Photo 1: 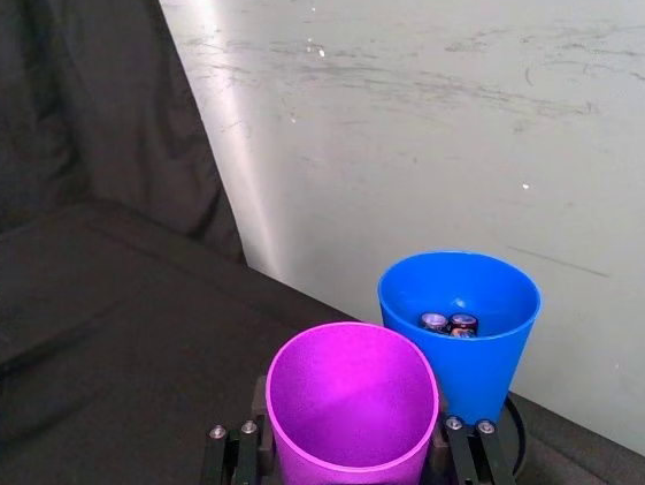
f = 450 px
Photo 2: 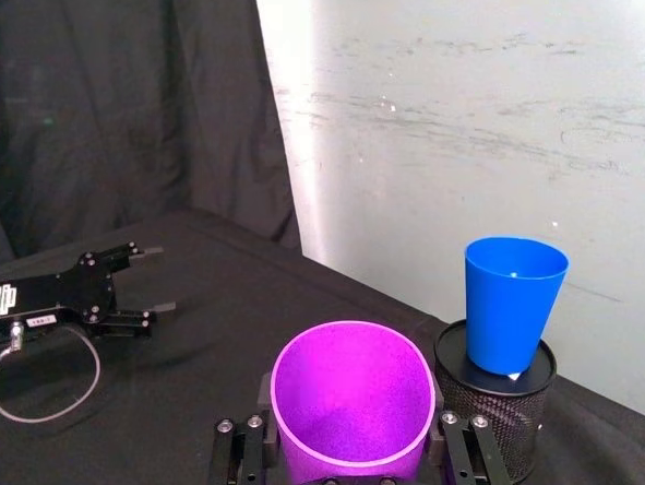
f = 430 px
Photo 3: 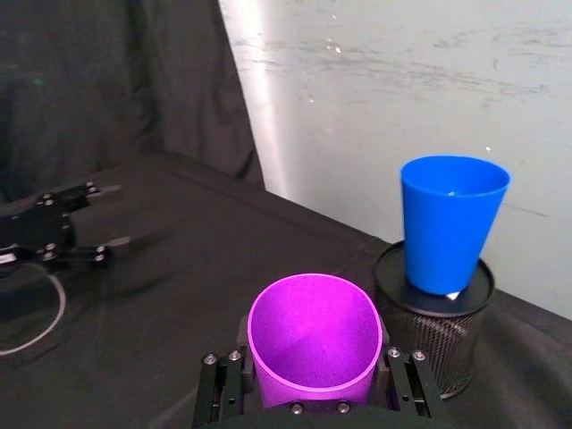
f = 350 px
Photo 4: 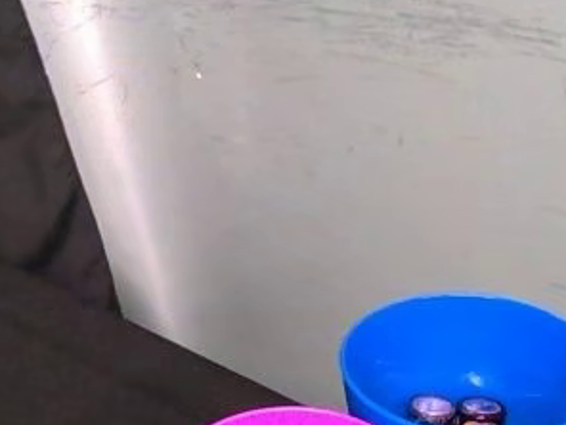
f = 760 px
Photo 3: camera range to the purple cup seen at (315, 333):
170 mm
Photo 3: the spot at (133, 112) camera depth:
775 mm
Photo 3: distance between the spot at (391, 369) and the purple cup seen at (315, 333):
44 mm
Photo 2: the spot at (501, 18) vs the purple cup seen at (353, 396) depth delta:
437 mm
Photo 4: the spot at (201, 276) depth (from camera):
951 mm
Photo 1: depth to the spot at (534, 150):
518 mm
